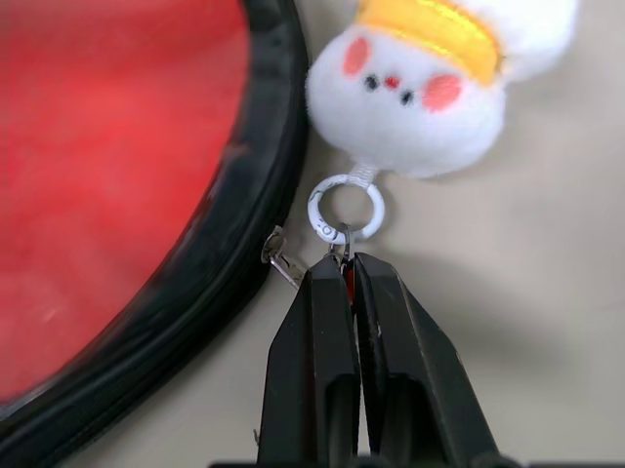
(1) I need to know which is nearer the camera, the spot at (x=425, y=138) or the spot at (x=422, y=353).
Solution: The spot at (x=422, y=353)
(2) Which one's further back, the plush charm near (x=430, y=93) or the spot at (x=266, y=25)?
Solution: The spot at (x=266, y=25)
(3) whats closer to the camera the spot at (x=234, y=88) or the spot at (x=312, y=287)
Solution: The spot at (x=312, y=287)
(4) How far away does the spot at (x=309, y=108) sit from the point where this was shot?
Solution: Approximately 11.1 centimetres
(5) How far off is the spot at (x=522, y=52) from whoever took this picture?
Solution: Approximately 9.7 centimetres
